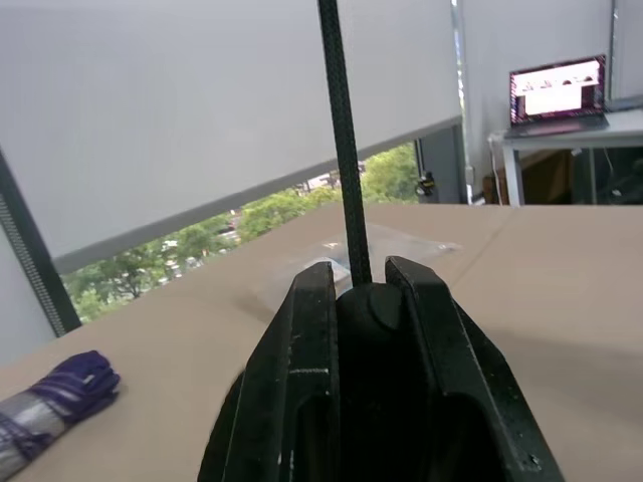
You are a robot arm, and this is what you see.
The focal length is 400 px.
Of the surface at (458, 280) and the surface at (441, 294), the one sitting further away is the surface at (458, 280).
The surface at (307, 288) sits 8.1 cm from the camera.
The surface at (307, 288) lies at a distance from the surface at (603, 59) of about 142.9 cm.
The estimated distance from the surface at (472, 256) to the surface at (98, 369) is 38.2 cm.
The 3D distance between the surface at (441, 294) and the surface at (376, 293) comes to 1.2 cm.
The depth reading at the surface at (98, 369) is 31.7 cm.
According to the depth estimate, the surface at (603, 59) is 112.8 cm from the camera.
